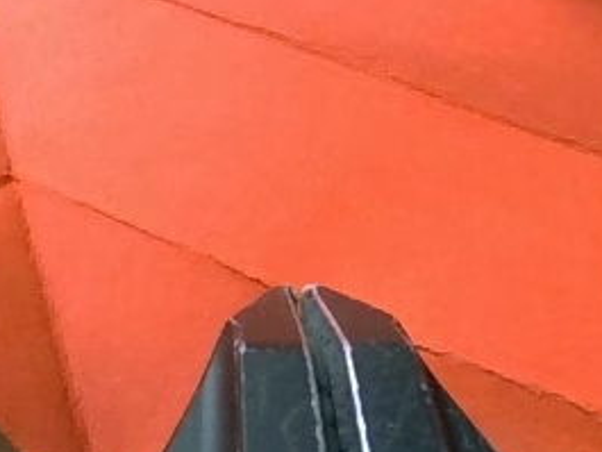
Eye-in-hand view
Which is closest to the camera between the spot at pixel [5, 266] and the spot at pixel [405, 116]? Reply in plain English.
Checking the spot at pixel [5, 266] against the spot at pixel [405, 116], the one with less depth is the spot at pixel [5, 266].
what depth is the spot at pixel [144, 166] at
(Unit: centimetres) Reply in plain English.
In camera coordinates, the spot at pixel [144, 166] has a depth of 11.3 centimeters.
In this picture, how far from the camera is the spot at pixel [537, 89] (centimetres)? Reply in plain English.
Measured from the camera, the spot at pixel [537, 89] is 13.0 centimeters away.
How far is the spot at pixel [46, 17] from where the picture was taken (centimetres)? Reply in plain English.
By my estimate, the spot at pixel [46, 17] is 12.9 centimeters from the camera.
